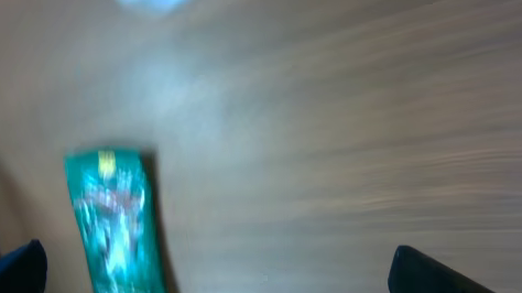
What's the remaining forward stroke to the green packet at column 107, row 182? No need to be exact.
29 cm
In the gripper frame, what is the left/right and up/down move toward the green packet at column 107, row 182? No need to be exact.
left by 13 cm, down by 16 cm
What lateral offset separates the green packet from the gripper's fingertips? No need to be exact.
left by 13 cm
